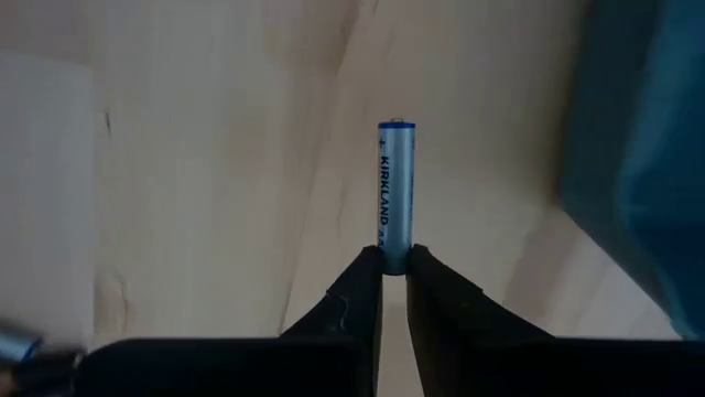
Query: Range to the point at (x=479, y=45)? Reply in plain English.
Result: About 14.8 cm.
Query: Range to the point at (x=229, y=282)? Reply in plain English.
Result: About 17.5 cm.
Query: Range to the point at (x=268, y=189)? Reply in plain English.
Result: About 16.1 cm.
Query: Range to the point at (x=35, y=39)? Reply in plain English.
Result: About 13.3 cm.
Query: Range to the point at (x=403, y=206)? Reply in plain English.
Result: About 9.8 cm.
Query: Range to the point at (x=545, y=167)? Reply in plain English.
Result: About 17.0 cm.
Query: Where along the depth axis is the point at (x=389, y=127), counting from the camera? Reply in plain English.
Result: I'd estimate 9.4 cm.
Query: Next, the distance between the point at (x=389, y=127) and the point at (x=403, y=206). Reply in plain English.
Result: ~2.2 cm
